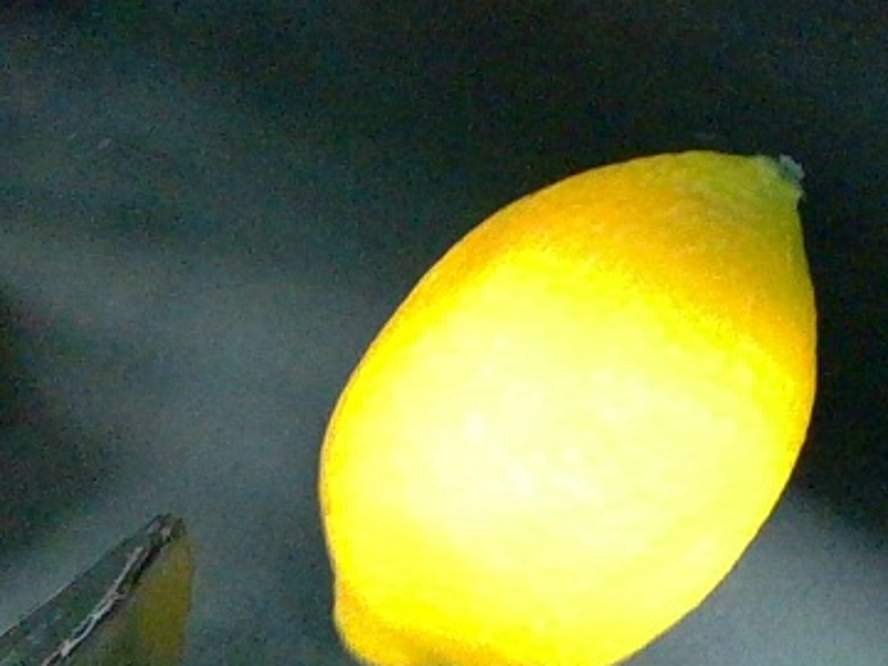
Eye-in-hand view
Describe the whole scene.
A large yellow lemon fills much of the right and center of the view, with its stem end pointing to the upper right and its lower end cut off by the frame. A dark, pointed piece with a worn edge and a yellowish side, probably a gripper finger, pokes in at the bottom left. The background is a dim, grainy mix of grey and near-black with no clear objects.
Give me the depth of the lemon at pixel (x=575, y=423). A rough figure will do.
121 millimetres.
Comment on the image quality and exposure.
Grainy, with an overexposed middle and dark background.
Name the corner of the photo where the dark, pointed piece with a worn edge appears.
The bottom-left corner.
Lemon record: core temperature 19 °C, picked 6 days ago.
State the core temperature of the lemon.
The lemon's core temperature is 19 °C.
